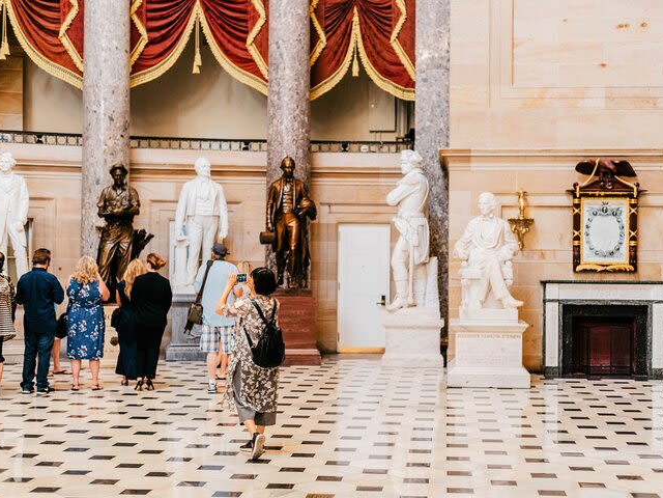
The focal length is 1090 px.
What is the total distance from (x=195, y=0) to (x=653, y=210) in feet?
24.8

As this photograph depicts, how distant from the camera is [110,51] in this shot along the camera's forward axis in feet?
51.9

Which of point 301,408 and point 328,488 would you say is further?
point 301,408

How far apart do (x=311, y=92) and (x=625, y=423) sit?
865 cm

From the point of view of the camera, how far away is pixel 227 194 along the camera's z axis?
1686 cm

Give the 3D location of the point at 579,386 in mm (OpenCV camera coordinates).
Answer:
(2798, 1548, 12234)

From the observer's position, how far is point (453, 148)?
44.7 ft

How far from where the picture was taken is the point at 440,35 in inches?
624

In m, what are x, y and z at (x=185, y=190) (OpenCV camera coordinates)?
(-2.08, -0.84, 15.55)

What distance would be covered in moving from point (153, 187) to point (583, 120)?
670 cm

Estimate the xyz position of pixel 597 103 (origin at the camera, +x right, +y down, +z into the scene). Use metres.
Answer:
(3.34, -1.83, 13.65)

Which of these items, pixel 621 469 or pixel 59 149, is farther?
pixel 59 149

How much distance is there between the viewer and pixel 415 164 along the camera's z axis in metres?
14.4

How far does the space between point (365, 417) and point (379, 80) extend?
26.4 ft

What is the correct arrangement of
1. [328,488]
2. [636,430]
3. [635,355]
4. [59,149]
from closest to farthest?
1. [328,488]
2. [636,430]
3. [635,355]
4. [59,149]

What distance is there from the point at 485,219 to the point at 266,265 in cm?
399

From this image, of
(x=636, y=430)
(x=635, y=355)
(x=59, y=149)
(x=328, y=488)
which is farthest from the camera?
(x=59, y=149)

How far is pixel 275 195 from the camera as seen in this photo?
48.1 feet

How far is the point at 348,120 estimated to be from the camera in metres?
19.6

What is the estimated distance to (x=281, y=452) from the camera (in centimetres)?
796

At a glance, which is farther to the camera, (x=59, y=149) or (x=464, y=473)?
(x=59, y=149)

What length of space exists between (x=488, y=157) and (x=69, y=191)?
6652 mm

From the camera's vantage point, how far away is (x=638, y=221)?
13457mm
